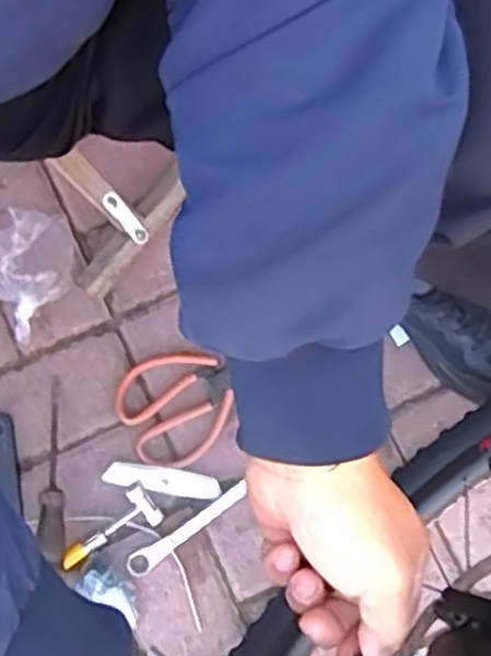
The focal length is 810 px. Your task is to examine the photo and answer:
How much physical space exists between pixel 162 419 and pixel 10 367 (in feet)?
0.534

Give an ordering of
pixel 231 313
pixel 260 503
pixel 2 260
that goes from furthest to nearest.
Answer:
pixel 2 260 > pixel 260 503 > pixel 231 313

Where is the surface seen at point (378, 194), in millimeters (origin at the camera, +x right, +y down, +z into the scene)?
(51, -51, 312)

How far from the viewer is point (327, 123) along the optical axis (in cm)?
30.3

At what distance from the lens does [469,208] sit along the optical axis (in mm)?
353

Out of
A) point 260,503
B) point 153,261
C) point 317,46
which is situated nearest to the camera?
point 317,46

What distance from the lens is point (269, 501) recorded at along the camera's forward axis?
40.0cm

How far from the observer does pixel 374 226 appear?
31.8 centimetres

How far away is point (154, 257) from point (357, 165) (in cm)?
53.4

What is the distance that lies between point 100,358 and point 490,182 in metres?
0.542

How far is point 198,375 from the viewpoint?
0.796m

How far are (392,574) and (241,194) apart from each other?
18.9 cm

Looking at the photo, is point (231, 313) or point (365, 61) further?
point (231, 313)

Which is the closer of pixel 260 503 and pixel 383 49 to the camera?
pixel 383 49

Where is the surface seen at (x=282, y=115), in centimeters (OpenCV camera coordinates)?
(1.4, -8.0, 30.6)

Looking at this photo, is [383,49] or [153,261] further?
[153,261]

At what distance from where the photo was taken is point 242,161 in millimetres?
321

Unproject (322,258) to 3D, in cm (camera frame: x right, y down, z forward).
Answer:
(3.0, -2.7, 32.0)

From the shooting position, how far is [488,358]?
2.400ft

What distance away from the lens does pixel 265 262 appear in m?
0.328

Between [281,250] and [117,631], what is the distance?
0.199 meters

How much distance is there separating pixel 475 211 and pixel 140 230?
50.4 centimetres

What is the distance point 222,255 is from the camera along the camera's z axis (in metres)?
0.340
